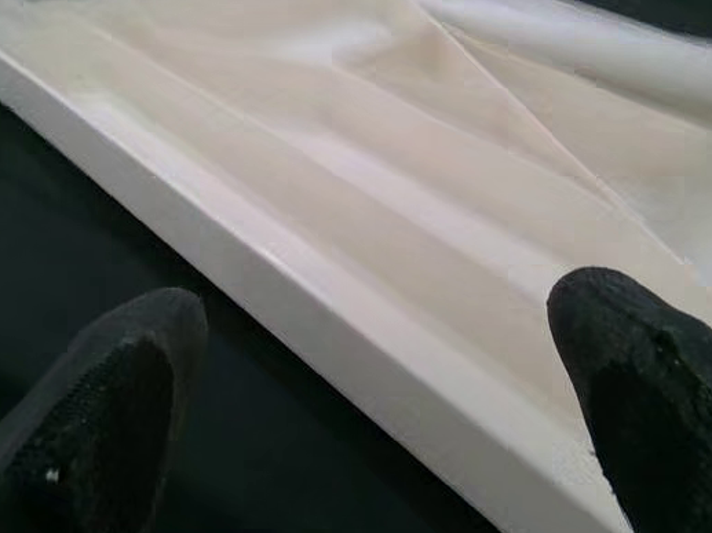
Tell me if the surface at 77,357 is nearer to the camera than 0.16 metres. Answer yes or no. yes
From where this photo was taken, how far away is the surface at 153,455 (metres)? about 0.076 metres
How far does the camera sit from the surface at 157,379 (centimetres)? about 7.8 centimetres
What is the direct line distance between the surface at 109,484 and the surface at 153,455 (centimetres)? about 1.1 centimetres
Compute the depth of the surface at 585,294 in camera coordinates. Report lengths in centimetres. about 8.9 centimetres
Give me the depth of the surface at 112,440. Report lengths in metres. about 0.067 metres
